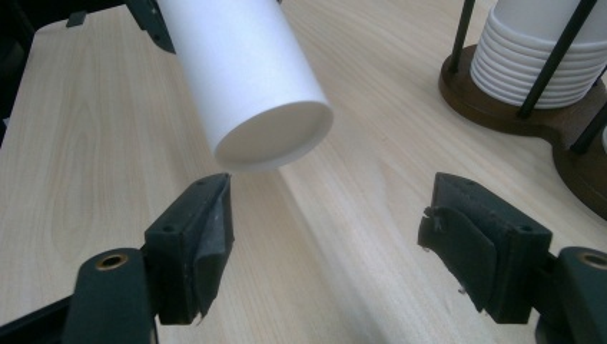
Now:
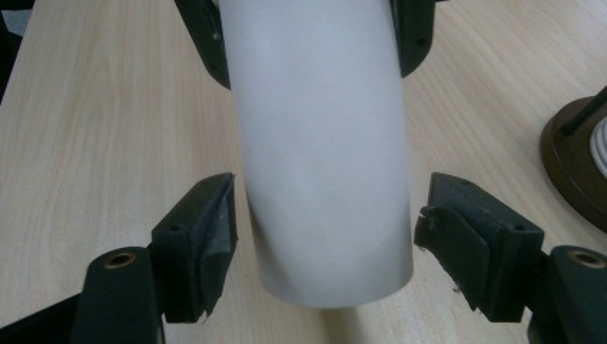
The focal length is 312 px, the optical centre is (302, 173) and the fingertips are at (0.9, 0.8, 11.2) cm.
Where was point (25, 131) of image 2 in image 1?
[22, 163]
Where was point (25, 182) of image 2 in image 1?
[25, 198]
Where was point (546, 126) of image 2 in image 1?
[440, 73]
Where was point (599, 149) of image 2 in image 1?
[476, 76]
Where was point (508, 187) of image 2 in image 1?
[420, 118]
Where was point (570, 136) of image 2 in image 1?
[456, 73]
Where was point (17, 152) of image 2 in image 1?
[17, 179]
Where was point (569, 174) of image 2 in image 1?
[463, 99]
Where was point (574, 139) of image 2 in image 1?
[459, 74]
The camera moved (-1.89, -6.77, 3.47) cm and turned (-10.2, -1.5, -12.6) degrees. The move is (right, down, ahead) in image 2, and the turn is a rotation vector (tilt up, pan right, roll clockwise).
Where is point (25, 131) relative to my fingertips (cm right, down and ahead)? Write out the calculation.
In image 1: (22, 163)
Lens distortion: small
Without the rotation = (22, 163) rotated by (10.2, 1.5, 12.6) degrees = (41, 46)
Shift in y = 46 - 131 = -85 px
Pixels from centre = 46 - 173 = -127 px
Depth = (focal length · move down - pixels from centre · move ahead) / shift = (312 · (-6.77) - (-127) · 3.47) / (-85) = (-2112.24 - (-440.69)) / (-85) = -1671.55 / (-85) = 19.7 cm
Right of the camera ≈ -17.7 cm
Down from the camera ≈ -2.7 cm
Offset = (right, down, depth) - fingertips = (-17.7, -2.7, 19.7) - (0.9, 0.8, 11.2) = (-18.6, -3.5, 8.5) cm
Between the fingers? no
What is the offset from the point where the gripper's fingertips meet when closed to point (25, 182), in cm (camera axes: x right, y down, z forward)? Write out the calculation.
In image 1: (25, 198)
Lens distortion: small
Without the rotation = (25, 198) rotated by (10.2, 1.5, 12.6) degrees = (42, 83)
Shift in y = 83 - 182 = -99 px
Pixels from centre = 83 - 173 = -90 px
Depth = (focal length · move down - pixels from centre · move ahead) / shift = (312 · (-6.77) - (-90) · 3.47) / (-99) = (-2112.24 - (-312.3)) / (-99) = -1799.94 / (-99) = 18.2 cm
Right of the camera ≈ -16.4 cm
Down from the camera ≈ 0.6 cm
Offset = (right, down, depth) - fingertips = (-16.4, 0.6, 18.2) - (0.9, 0.8, 11.2) = (-17.3, -0.2, 7.0) cm
Between the fingers? no
